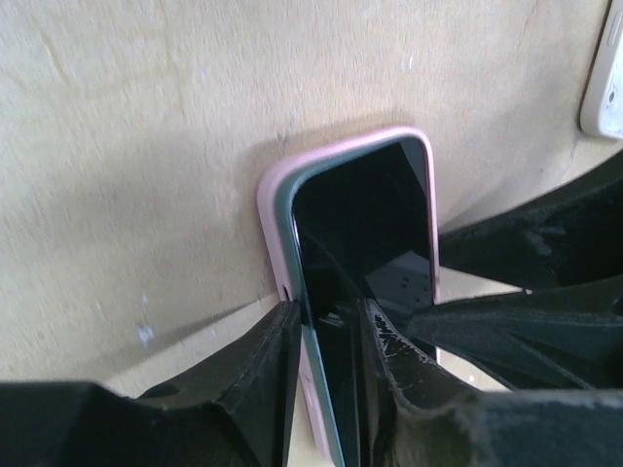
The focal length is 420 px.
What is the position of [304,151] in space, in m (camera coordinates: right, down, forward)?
(-0.002, -0.029, 0.150)

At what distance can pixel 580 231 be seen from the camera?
16.0cm

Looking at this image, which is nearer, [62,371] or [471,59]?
[62,371]

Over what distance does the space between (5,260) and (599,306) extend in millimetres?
166

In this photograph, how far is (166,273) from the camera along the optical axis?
138 millimetres

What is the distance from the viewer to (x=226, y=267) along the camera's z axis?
0.485ft

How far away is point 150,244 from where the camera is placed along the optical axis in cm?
13.2

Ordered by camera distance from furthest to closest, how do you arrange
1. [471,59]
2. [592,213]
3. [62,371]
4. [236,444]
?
[471,59], [592,213], [62,371], [236,444]

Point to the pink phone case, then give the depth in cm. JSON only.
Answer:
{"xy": [272, 209], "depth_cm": 14.2}

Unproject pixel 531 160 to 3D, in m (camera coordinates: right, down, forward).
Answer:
(0.124, -0.042, 0.226)

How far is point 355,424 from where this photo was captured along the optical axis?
0.581 ft

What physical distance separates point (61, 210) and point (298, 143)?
7.3 centimetres

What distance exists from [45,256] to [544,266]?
0.605 ft

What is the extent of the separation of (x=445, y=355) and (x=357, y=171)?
0.463 ft

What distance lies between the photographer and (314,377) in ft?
0.55

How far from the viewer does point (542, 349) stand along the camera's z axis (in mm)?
141

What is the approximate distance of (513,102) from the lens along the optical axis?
20.3 centimetres

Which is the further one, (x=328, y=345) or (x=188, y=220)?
(x=328, y=345)
